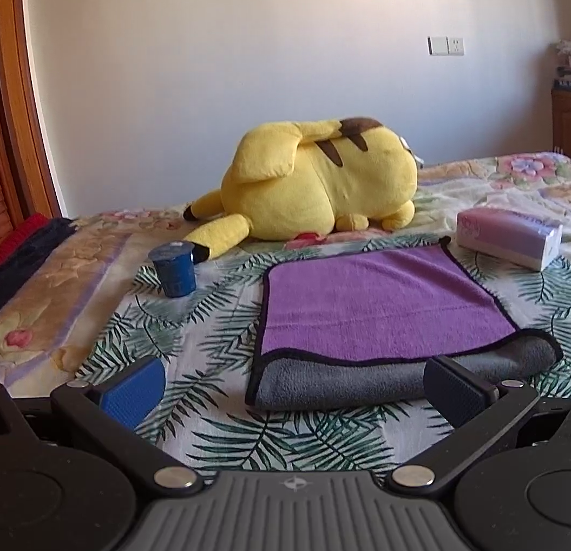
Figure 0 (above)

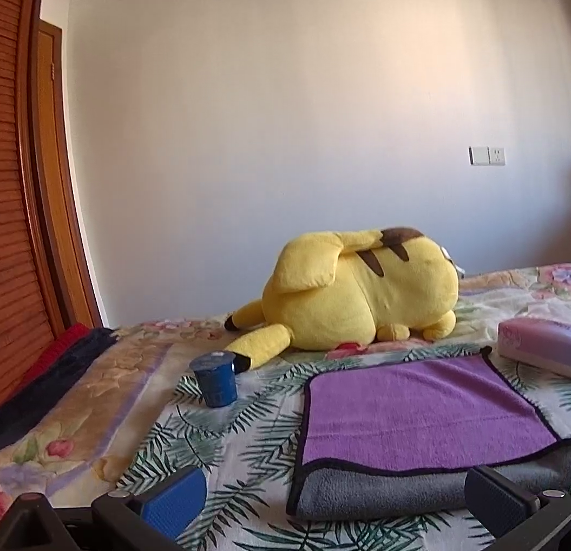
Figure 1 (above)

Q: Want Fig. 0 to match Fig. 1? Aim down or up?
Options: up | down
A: up
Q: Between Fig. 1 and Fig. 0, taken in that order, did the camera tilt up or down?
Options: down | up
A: down
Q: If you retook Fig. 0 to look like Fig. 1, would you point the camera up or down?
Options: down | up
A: up
